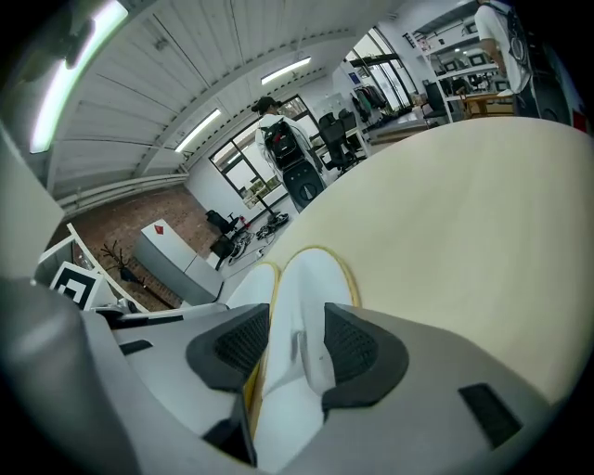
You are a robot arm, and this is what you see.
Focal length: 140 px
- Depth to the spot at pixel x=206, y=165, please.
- It's roughly 3680mm from the lens.
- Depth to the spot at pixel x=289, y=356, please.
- It's roughly 122mm from the lens.
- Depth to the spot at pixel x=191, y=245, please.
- It's roughly 2820mm from the lens.
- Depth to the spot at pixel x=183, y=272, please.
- It's roughly 1673mm from the lens.
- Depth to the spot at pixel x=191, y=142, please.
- It's roughly 2766mm from the lens.
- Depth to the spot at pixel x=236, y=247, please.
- It's roughly 3043mm from the lens.
